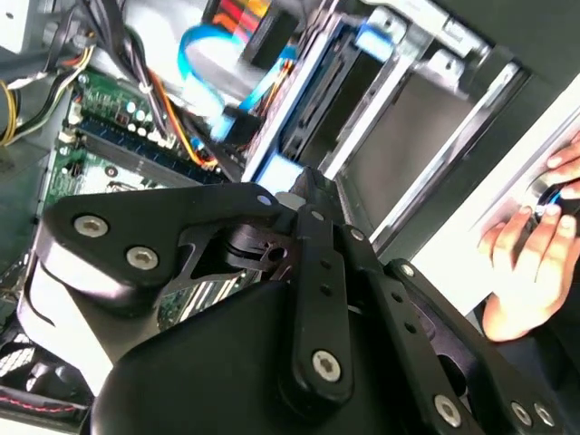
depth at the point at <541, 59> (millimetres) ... 153
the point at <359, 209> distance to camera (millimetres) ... 289
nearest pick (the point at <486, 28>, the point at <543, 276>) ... point at <486, 28>
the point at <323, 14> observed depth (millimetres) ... 221
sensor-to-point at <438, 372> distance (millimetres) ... 75
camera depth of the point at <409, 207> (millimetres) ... 194
